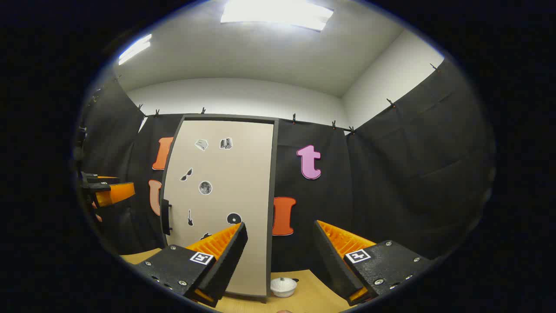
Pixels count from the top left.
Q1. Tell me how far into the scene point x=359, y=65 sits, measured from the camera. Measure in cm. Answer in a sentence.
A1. Along the camera's viewing axis, point x=359, y=65 is 136.2 centimeters out.

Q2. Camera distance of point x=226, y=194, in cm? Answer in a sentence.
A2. Seen from the camera, point x=226, y=194 lies at a depth of 40.0 centimeters.

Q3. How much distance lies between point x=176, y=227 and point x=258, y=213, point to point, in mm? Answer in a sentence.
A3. Measured point to point, point x=176, y=227 and point x=258, y=213 are 305 millimeters apart.

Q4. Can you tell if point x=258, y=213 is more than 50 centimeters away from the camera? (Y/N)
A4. N

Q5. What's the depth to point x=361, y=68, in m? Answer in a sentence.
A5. In camera coordinates, point x=361, y=68 has a depth of 1.417 meters.

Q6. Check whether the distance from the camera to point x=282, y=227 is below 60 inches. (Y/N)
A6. Y

